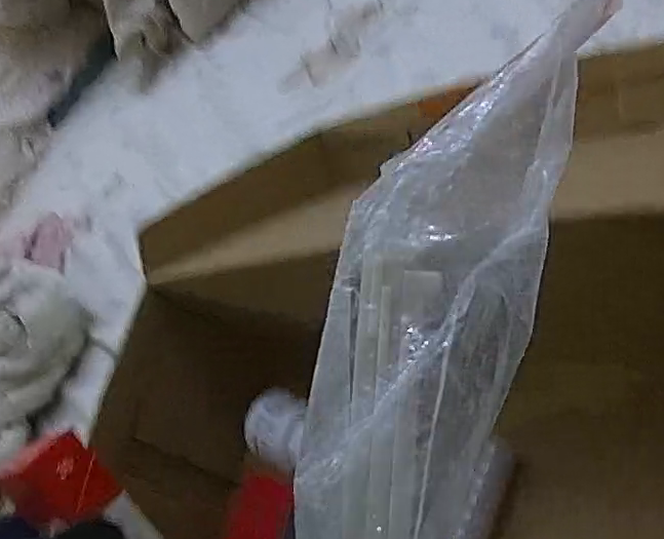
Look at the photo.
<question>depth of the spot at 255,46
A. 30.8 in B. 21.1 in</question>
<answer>A</answer>
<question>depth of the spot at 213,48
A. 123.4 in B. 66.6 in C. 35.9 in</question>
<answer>C</answer>
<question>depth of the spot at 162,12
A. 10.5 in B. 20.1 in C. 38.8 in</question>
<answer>C</answer>
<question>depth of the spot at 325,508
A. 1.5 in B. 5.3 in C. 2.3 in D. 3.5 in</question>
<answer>D</answer>
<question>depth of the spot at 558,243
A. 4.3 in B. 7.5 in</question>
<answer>B</answer>
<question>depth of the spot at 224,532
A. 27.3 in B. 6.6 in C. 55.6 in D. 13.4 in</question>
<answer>D</answer>
